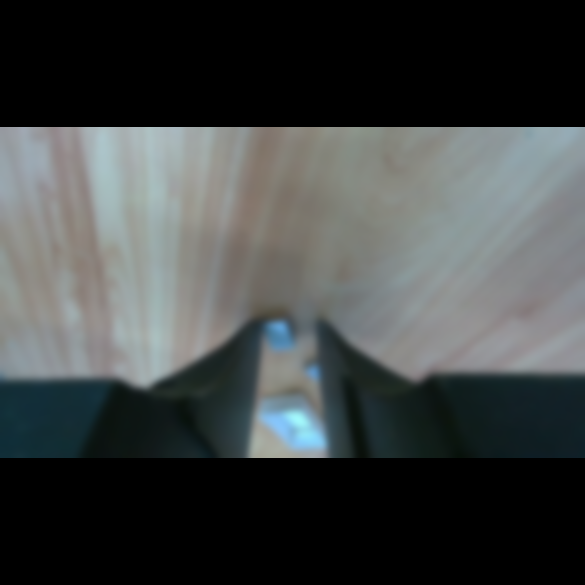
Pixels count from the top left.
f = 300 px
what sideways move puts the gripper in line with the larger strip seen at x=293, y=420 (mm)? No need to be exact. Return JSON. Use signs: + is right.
{"right_mm": 9}
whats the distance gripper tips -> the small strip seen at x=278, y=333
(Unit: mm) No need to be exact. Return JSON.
{"value_mm": 4}
